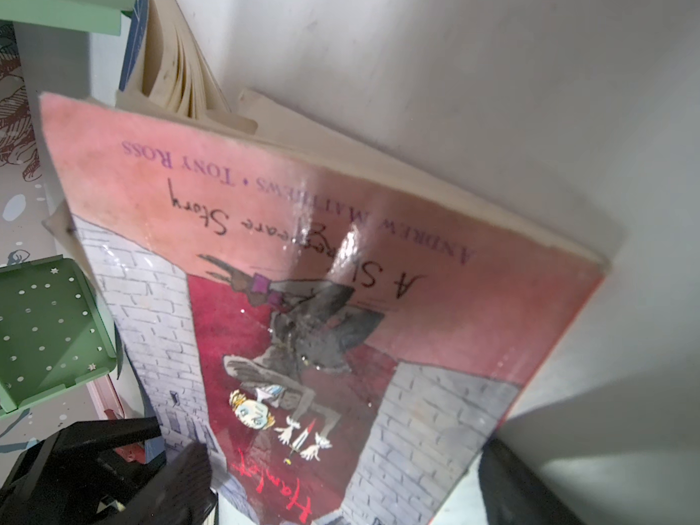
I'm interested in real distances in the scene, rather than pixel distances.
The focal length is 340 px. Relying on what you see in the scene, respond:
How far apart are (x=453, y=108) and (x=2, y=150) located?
2.488 feet

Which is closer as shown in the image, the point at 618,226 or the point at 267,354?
the point at 618,226

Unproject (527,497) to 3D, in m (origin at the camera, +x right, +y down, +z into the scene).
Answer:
(0.039, 0.048, 0.073)

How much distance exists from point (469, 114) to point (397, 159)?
0.020 m

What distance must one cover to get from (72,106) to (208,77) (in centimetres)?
6.3

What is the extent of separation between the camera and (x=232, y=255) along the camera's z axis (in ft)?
0.295

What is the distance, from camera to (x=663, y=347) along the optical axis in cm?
6.2

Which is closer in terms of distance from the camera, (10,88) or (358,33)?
(358,33)

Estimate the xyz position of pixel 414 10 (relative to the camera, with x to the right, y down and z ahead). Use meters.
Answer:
(0.014, -0.051, 0.075)

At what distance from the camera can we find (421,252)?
0.245 feet

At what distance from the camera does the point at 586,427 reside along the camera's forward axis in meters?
0.074

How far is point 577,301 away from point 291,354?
77 millimetres

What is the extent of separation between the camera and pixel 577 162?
6.3 cm

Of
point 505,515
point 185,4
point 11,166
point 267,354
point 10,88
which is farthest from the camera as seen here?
point 11,166

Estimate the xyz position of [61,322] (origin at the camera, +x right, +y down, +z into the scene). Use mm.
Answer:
(-435, 84, 503)

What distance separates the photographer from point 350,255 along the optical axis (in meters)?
0.081

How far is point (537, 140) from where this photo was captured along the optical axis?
66mm

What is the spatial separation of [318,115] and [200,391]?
0.107m

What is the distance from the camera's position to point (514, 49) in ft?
0.211

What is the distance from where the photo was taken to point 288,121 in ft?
0.341

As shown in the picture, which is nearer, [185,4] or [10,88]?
[185,4]

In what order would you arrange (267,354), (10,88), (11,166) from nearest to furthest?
(267,354), (10,88), (11,166)

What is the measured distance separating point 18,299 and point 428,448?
0.634 m
